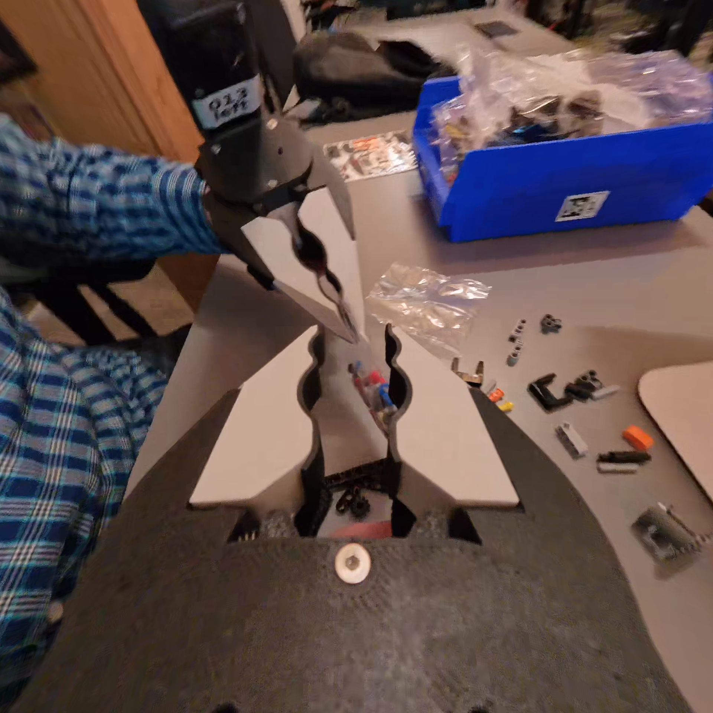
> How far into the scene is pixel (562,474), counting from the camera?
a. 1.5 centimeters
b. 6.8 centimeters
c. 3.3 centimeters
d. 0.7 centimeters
b. 6.8 centimeters
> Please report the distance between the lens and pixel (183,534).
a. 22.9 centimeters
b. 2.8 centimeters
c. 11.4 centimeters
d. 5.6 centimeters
d. 5.6 centimeters
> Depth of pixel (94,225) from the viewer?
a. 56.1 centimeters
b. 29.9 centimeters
b. 29.9 centimeters
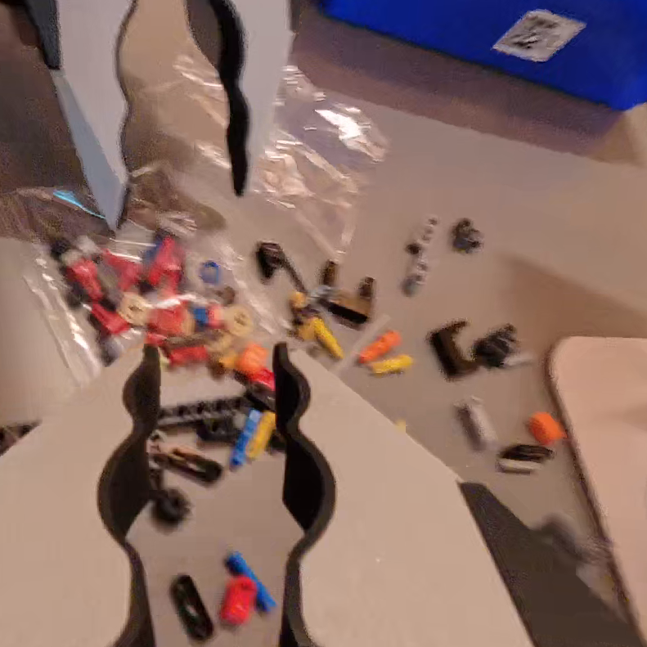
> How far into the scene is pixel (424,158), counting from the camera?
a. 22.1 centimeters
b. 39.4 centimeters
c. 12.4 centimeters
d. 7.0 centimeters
b. 39.4 centimeters
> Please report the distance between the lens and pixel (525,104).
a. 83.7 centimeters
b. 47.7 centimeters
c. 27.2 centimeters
b. 47.7 centimeters
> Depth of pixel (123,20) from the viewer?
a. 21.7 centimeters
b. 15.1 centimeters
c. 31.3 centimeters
a. 21.7 centimeters
